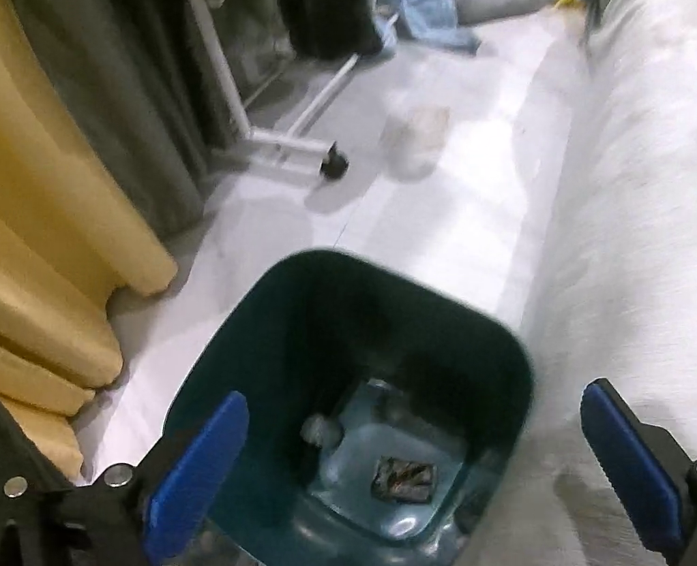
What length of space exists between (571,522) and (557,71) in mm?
1045

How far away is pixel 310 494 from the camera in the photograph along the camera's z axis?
18.90 inches

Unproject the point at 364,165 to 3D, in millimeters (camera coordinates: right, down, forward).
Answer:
(27, -220, 764)

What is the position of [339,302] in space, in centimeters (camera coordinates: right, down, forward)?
(-0.8, 1.8, 37.6)

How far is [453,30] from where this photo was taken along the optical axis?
0.95 m

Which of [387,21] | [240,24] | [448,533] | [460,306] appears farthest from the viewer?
[387,21]

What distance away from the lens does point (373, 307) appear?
1.192 feet

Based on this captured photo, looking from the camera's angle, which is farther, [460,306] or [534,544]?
[460,306]

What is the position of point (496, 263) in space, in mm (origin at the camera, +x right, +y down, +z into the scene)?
(226, -29, 614)

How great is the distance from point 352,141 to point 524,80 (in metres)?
0.45

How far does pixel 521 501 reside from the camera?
158 millimetres

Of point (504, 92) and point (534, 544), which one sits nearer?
point (534, 544)

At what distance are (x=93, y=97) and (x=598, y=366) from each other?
62.9 cm

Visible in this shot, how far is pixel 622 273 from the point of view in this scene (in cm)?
16.5

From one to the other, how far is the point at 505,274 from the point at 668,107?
42.9 centimetres

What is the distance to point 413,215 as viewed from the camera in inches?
26.99

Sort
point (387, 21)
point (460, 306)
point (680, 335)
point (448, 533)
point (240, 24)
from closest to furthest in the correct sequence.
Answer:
point (680, 335), point (460, 306), point (448, 533), point (240, 24), point (387, 21)

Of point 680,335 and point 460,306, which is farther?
point 460,306

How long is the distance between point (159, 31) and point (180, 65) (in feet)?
0.27

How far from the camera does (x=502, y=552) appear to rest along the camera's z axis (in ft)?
0.48

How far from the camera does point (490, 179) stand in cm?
70.0

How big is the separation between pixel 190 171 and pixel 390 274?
2.021 feet

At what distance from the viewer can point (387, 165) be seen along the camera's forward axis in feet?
2.48
